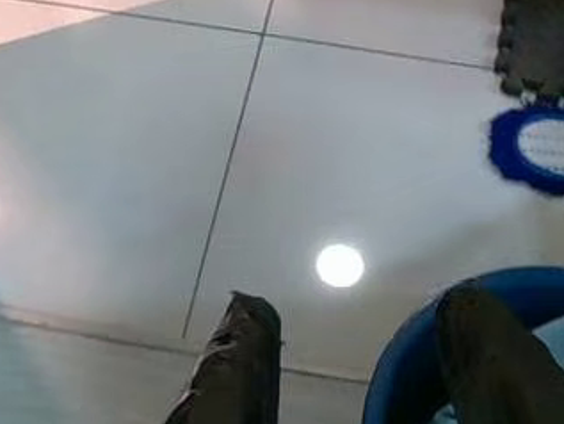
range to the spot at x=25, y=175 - 0.906 meters.
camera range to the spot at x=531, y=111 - 1.005 meters.
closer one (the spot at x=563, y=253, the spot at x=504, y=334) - The spot at x=504, y=334.
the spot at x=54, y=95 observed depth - 0.980 meters.
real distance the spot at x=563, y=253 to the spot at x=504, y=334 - 0.862 meters.
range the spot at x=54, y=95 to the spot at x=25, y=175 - 0.133 meters.
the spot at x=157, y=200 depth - 0.898 meters.
